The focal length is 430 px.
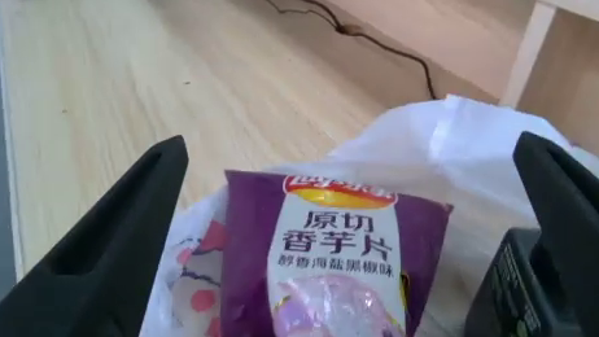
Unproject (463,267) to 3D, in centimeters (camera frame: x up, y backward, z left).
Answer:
(-7.6, -31.5, -12.6)

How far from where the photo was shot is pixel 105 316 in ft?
0.25

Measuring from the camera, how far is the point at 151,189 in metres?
0.10

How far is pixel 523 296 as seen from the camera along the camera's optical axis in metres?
0.20

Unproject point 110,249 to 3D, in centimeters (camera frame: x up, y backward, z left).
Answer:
(-1.5, -8.2, 3.6)

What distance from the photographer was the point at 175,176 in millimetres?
115

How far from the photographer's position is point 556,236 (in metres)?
0.10

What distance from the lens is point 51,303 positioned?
2.75 inches

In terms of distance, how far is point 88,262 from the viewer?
84mm

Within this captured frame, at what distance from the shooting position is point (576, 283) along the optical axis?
9.0 cm

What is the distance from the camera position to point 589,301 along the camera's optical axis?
0.09 metres

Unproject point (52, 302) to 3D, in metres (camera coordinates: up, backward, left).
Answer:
(-0.022, -0.070, 0.040)
